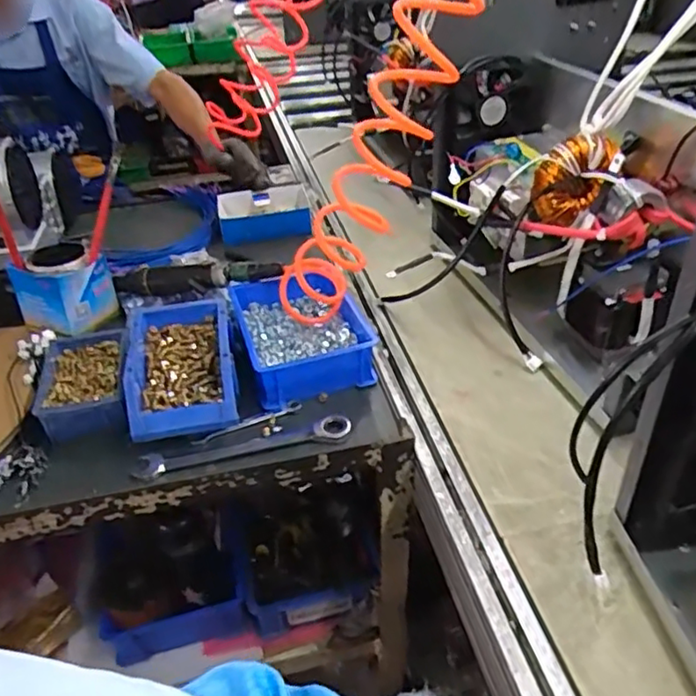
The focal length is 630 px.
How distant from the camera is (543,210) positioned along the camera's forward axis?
2.503 ft

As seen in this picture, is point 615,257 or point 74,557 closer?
point 615,257

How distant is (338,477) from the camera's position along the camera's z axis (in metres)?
0.70

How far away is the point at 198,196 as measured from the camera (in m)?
1.24

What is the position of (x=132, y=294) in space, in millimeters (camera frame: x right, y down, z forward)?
(-317, -78, 921)

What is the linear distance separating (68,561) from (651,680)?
2.845ft

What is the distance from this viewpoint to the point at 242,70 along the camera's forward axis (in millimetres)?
2261

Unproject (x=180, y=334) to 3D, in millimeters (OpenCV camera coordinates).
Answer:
(-210, -17, 788)

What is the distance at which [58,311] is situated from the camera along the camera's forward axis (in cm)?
83.4

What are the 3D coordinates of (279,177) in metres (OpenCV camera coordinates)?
(-0.149, -0.373, 1.370)

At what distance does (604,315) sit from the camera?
2.397 ft

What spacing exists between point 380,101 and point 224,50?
5.753 ft

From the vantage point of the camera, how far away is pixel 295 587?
0.93 metres

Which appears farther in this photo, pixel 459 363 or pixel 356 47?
pixel 356 47

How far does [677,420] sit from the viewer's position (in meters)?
0.47

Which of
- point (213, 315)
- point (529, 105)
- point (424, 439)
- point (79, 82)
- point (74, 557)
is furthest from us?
point (79, 82)

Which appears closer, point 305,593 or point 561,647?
point 561,647

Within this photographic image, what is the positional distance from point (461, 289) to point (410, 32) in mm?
441

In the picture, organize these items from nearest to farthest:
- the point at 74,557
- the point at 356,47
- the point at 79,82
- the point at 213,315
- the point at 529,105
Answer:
the point at 213,315 → the point at 529,105 → the point at 74,557 → the point at 356,47 → the point at 79,82

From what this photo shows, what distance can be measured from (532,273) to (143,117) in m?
2.27

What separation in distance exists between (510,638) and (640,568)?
0.14 m

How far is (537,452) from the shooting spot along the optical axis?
2.203 ft

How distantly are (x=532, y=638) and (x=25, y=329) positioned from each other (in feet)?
2.44
